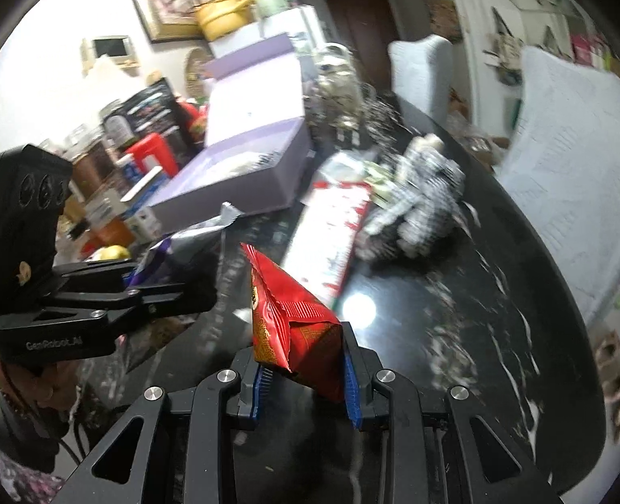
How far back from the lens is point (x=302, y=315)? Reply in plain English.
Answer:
The camera is 90 mm from point (x=302, y=315).
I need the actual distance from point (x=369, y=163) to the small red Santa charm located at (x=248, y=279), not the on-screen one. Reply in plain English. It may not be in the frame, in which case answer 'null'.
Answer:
null
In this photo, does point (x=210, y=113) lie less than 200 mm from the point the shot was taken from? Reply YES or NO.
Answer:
NO.
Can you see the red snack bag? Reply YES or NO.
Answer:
YES.
